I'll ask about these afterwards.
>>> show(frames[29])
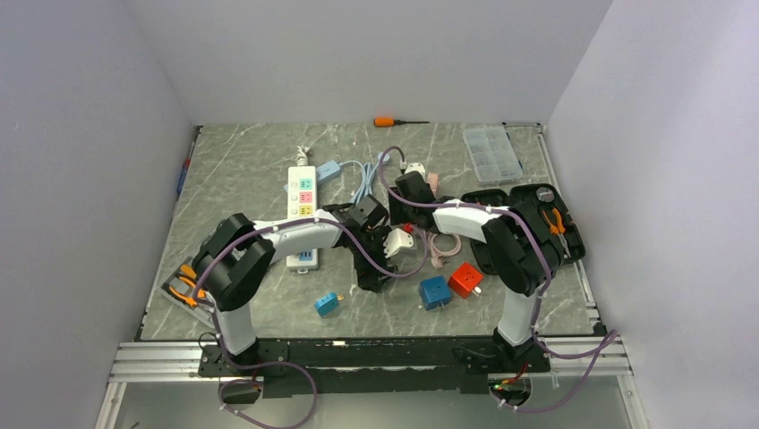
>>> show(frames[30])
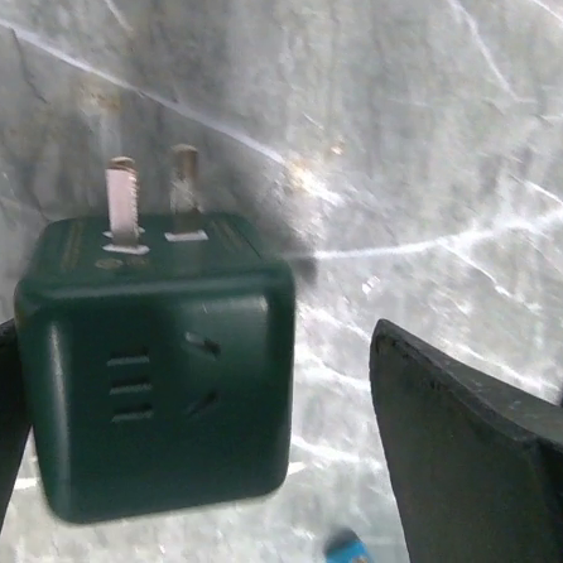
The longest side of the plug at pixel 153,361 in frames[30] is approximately 8.8 centimetres.
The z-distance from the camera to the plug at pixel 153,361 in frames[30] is 10.7 centimetres.
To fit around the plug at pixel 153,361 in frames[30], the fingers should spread 5.4 centimetres.
